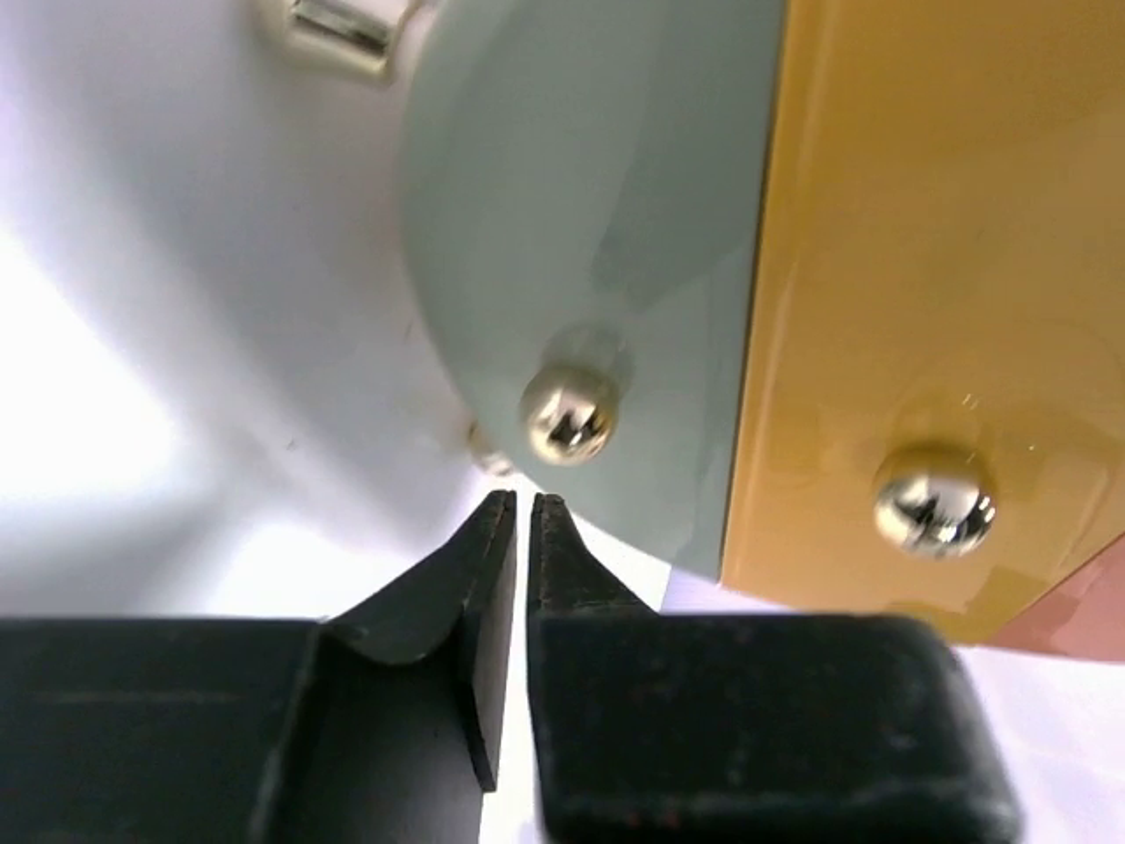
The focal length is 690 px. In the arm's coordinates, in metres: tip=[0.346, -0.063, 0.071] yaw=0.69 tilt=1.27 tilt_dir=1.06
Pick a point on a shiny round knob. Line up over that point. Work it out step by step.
Shiny round knob: pixel (568, 405)
Going straight down, the gripper lands at: (294, 458)
Gap right in the picture ≈ 0.003 m
Gap up in the picture ≈ 0.026 m
Picture right, in the arm's axes = (cos(yaw), sin(yaw)) = (cos(0.69), sin(0.69)) = (0.771, 0.637)
Picture up, in the arm's axes = (-sin(yaw), cos(yaw)) = (-0.637, 0.771)
Move = gap right · picture right + gap up · picture up = 0.003 · (0.771, 0.637) + 0.026 · (-0.637, 0.771) = (-0.014, 0.022) m
New position = tip + move = (0.346, -0.063) + (-0.014, 0.022) = (0.332, -0.041) m
Distance to move = √((-0.014)² + 0.022²) = 0.026 m
Lined up already (within 0.02 m)? 0.026 ≥ 0.02, so no
